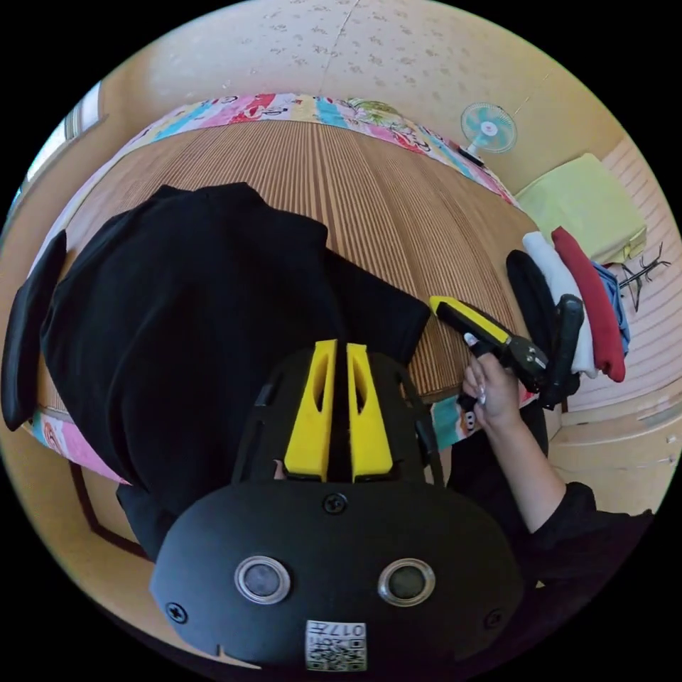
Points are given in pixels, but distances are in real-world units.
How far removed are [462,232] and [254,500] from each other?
0.533m

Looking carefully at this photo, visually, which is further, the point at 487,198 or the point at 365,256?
the point at 487,198

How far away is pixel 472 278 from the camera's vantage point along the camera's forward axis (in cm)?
31.5

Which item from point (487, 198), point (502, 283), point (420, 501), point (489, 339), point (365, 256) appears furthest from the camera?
point (487, 198)

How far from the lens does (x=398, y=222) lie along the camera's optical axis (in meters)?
0.299

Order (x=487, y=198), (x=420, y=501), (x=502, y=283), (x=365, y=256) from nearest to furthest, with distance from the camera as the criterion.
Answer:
(x=420, y=501) < (x=365, y=256) < (x=502, y=283) < (x=487, y=198)

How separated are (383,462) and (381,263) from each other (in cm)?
24.9

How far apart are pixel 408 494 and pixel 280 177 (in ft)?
1.370

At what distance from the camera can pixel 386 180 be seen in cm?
34.5

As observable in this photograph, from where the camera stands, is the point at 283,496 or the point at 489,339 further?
the point at 489,339

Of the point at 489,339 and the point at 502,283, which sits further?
the point at 502,283

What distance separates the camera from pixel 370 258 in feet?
0.831

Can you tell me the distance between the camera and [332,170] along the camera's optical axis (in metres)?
0.306

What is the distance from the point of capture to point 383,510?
44mm

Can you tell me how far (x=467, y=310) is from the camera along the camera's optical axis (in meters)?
0.215

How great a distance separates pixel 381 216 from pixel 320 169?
0.166m

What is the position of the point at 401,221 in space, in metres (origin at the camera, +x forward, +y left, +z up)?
(0.303, -0.102, 0.220)

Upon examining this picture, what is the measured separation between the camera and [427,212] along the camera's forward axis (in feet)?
1.125

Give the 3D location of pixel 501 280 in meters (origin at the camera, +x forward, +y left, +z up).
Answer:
(0.359, -0.364, 0.153)

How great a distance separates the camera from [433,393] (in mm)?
222

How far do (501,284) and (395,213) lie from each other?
28.3 centimetres

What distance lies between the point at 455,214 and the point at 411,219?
0.194 m

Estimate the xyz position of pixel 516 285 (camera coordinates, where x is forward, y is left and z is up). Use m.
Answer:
(0.364, -0.419, 0.148)
